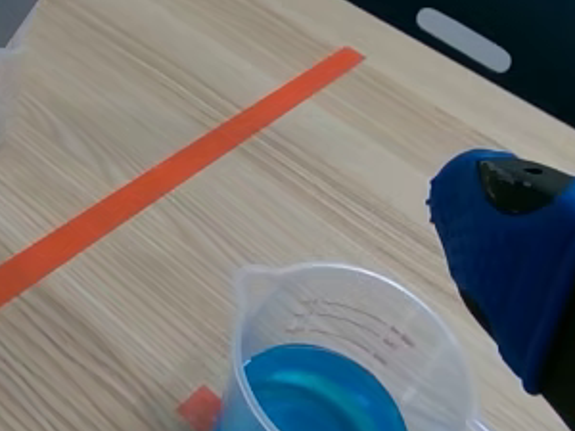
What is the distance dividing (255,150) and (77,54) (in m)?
0.145

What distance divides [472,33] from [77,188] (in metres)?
0.559

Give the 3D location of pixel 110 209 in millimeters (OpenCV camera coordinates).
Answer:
(-100, -3, 417)

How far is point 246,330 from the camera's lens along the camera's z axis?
0.963 feet

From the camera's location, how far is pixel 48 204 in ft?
1.337

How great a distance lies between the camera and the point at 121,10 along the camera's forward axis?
1.825 ft

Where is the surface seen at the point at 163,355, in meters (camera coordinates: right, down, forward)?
(-0.060, 0.067, 0.365)

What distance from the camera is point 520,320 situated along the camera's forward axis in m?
0.101

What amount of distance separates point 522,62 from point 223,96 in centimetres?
36.4

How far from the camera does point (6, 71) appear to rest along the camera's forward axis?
1.223ft

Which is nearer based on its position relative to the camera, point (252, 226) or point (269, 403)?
point (269, 403)

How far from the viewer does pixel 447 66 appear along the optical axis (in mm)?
623

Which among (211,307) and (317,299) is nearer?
(317,299)

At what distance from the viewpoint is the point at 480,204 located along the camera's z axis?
106 millimetres

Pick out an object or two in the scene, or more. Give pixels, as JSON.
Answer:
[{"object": "blue beaker", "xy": [326, 412]}]

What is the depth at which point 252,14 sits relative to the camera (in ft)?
1.967

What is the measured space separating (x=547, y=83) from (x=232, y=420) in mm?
555
